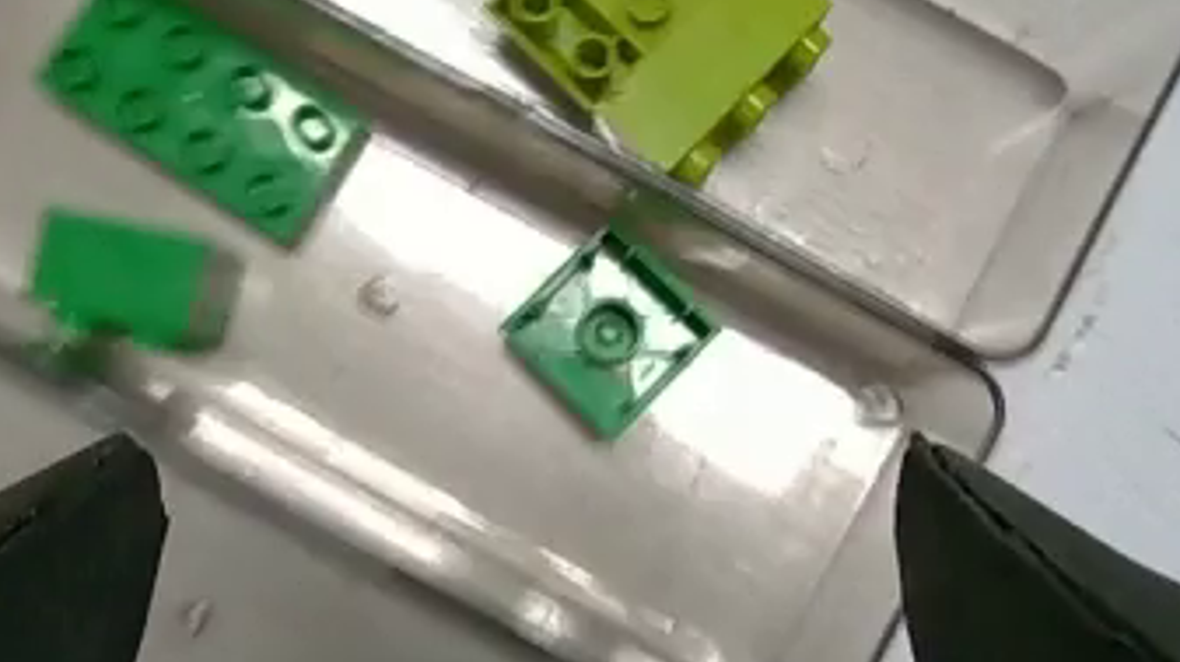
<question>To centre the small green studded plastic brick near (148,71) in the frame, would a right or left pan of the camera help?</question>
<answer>Left</answer>
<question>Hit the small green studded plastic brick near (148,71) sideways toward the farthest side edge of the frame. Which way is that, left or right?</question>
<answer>Right</answer>
